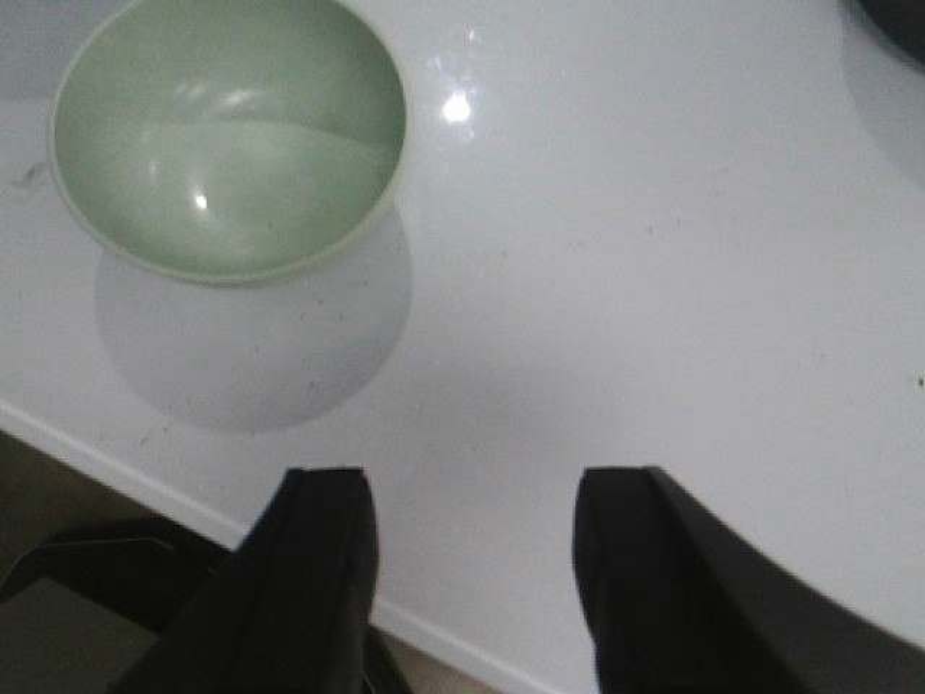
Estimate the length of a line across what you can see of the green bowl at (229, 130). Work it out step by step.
Physical size ≈ 12.6 cm
Edge pixels: (51, 141), (403, 141)
Size in the image = 403 - 51 = 352 px
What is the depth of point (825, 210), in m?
0.33
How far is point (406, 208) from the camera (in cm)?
32.4
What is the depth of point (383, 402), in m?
0.30
